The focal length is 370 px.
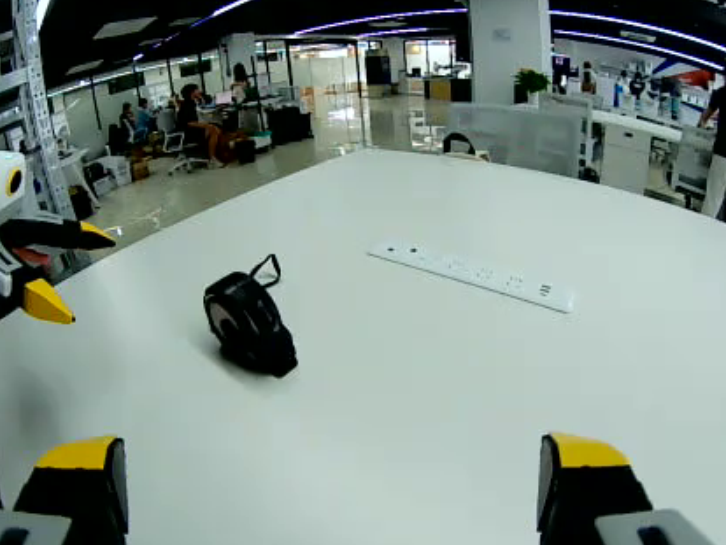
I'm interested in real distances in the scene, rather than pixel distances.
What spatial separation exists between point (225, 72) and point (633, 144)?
581.7cm

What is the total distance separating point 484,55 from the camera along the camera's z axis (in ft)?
14.15

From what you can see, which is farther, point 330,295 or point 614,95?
point 614,95

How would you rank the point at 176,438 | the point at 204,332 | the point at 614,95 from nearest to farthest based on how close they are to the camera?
1. the point at 176,438
2. the point at 204,332
3. the point at 614,95

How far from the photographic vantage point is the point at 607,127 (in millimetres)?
2199

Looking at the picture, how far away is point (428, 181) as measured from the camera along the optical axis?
83.3cm

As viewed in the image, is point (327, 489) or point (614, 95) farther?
point (614, 95)

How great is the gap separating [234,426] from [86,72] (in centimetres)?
669.0

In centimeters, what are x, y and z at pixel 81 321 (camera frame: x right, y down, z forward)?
(-41.1, 7.6, 42.6)

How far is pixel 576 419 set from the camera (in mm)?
268

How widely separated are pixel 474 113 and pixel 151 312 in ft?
3.36

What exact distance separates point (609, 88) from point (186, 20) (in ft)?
20.42

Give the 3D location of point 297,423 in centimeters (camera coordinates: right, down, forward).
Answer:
(-5.4, 12.9, 29.4)

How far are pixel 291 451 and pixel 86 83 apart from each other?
6704 mm

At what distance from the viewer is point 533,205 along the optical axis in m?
0.68

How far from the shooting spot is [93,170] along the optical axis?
3520 mm

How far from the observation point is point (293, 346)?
352 mm

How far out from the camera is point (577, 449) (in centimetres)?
8.6

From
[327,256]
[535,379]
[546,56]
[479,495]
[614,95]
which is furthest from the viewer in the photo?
[546,56]

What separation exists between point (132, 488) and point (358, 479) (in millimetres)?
188

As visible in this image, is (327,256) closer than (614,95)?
Yes

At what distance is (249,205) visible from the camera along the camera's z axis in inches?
30.51

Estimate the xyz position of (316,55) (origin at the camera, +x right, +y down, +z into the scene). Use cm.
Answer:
(-70.4, -354.7, 526.4)
